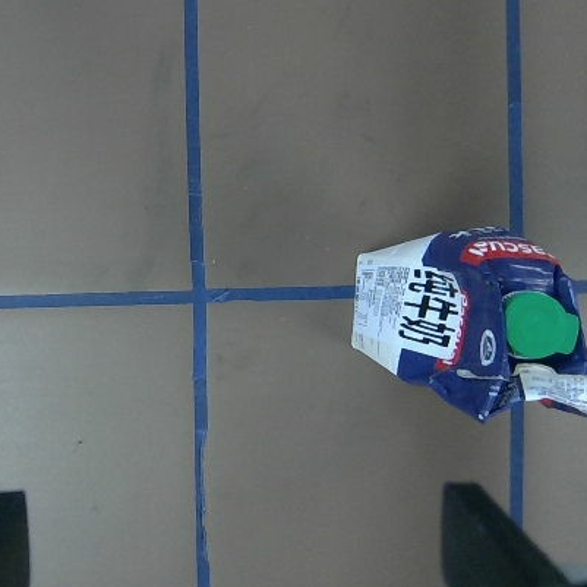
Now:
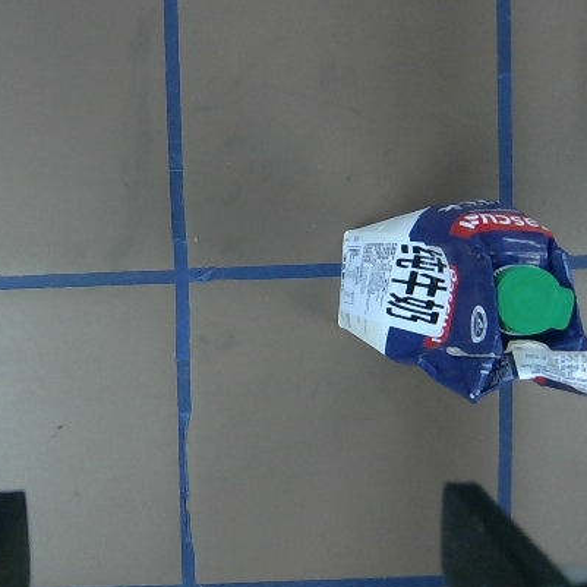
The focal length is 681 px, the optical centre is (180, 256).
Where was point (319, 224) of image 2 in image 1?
[334, 248]
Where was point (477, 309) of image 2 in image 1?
[487, 333]
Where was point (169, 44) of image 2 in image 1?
[189, 74]
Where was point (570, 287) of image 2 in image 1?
[575, 313]
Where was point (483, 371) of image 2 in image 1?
[492, 392]
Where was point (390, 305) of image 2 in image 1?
[402, 327]
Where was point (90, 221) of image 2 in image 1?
[111, 243]
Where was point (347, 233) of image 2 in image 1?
[361, 256]
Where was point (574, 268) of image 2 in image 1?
[583, 293]
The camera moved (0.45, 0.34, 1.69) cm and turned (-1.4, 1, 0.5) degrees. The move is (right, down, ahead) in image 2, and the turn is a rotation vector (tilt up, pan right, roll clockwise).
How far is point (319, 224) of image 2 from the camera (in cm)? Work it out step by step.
Same point in image 1: (334, 248)
Lens distortion: small
Without the rotation = (334, 248) rotated by (1.4, -1, -0.5) degrees = (321, 230)
Shift in y = 230 − 224 = 6 px, too small to triangulate
Estimated depth ≈ 49.4 cm
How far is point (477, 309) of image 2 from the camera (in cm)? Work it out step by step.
Same point in image 1: (487, 333)
Lens distortion: small
Without the rotation = (487, 333) rotated by (1.4, -1, -0.5) degrees = (473, 313)
Shift in x = 473 − 477 = -4 px, too small to triangulate
Estimated depth ≈ 31.7 cm
